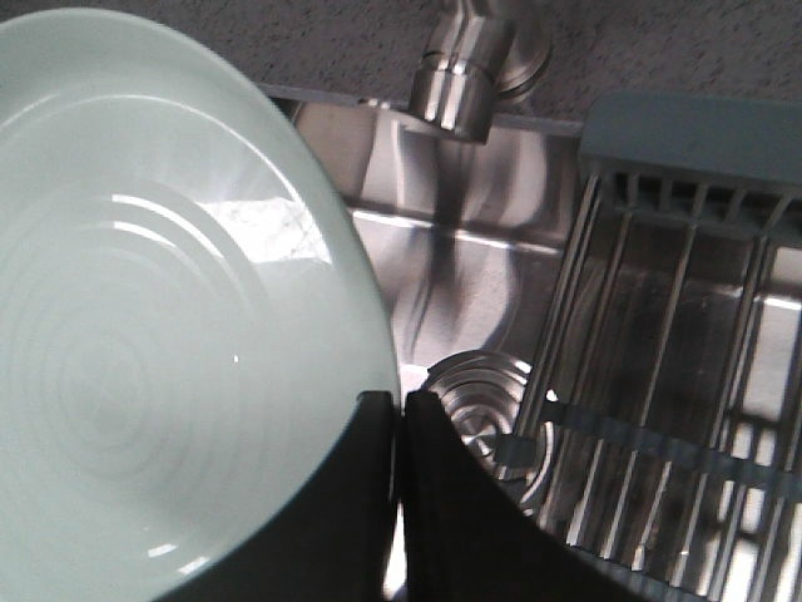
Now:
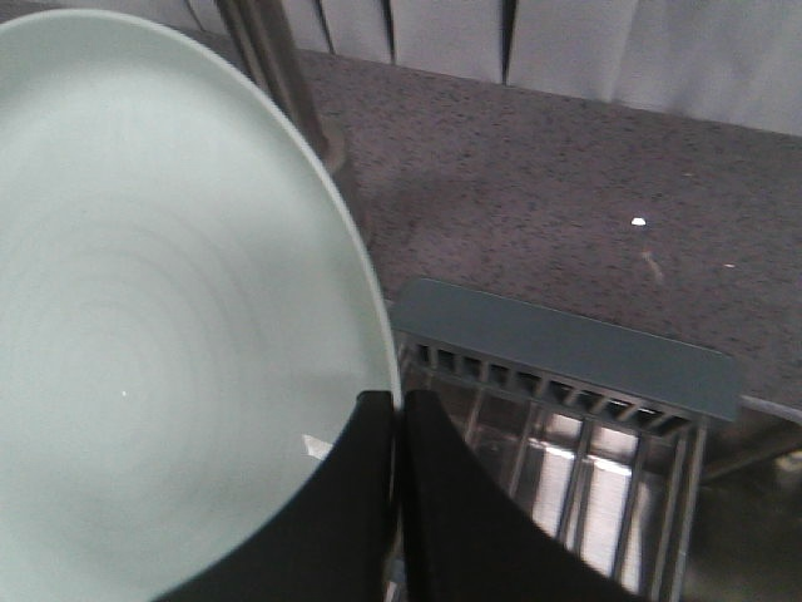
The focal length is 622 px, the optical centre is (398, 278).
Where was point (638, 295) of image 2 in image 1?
out of view
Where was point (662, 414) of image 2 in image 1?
out of view
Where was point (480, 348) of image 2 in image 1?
[699, 165]
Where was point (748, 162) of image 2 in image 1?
out of view
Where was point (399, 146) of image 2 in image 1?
out of view
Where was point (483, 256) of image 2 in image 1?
[695, 51]
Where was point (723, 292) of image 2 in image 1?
out of view
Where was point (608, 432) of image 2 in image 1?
out of view
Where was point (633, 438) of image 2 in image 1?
out of view
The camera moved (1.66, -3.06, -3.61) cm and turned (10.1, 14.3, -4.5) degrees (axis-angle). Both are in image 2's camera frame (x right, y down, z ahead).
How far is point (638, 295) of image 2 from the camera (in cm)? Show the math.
Same point in image 1: out of view, so can't triangulate
Depth by eye ≈ 36.0 cm
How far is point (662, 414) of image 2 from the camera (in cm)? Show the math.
Same point in image 1: out of view, so can't triangulate
Depth by eye ≈ 36.1 cm
